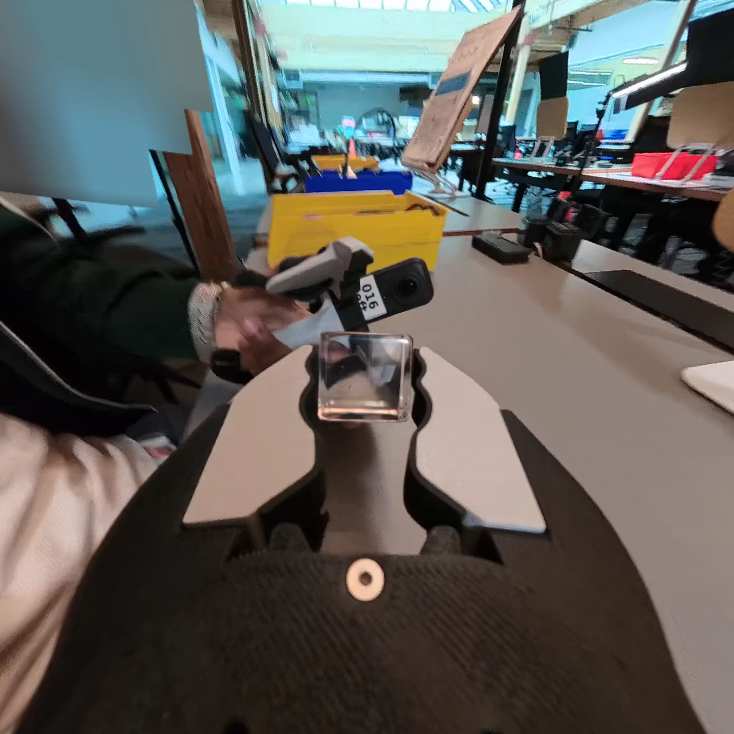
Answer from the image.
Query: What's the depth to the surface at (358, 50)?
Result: 496.9cm.
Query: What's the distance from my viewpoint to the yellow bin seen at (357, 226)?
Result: 46.6cm.
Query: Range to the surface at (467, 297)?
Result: 47.4cm.
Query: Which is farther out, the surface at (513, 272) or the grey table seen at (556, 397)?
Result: The surface at (513, 272).
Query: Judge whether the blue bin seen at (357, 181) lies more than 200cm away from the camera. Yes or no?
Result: No.
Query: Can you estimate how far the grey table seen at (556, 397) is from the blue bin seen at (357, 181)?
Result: 73.6cm.
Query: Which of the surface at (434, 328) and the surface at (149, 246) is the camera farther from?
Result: The surface at (149, 246).
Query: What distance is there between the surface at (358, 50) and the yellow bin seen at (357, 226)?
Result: 665.0cm.
